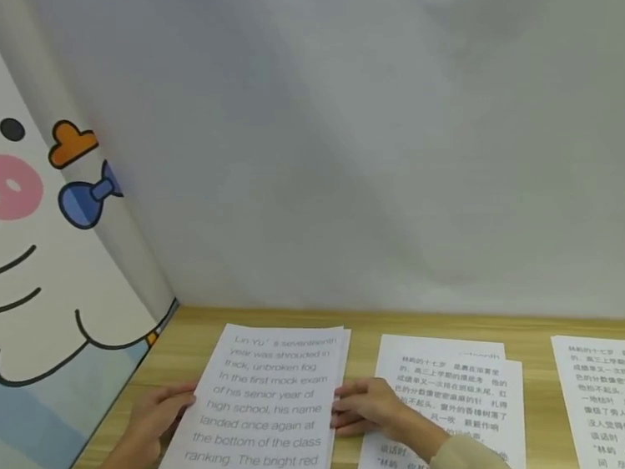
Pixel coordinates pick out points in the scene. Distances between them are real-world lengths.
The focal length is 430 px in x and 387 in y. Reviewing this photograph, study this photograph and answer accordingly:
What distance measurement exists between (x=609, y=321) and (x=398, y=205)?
46.8 centimetres

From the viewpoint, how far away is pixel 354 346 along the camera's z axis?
0.72 m

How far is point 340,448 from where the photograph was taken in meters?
0.57

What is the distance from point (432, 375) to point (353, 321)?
0.18 m

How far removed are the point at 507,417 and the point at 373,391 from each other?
7.91 inches

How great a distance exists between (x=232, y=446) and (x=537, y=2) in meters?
0.74

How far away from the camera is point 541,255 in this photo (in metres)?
0.64

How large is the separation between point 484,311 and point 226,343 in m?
0.45

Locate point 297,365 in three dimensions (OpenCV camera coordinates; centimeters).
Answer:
(-2.3, 23.9, 70.7)

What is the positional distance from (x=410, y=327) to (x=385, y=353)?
0.07 metres

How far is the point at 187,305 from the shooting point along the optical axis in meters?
0.86

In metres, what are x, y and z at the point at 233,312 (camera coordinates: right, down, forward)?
(-0.143, 0.161, 0.824)

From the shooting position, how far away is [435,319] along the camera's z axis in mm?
731

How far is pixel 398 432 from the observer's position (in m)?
0.50

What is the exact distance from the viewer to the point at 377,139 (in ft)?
1.97

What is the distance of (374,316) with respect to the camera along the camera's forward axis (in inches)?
29.68

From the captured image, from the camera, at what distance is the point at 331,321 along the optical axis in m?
0.76

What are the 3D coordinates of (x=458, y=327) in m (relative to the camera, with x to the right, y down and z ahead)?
(0.261, 0.185, 0.728)
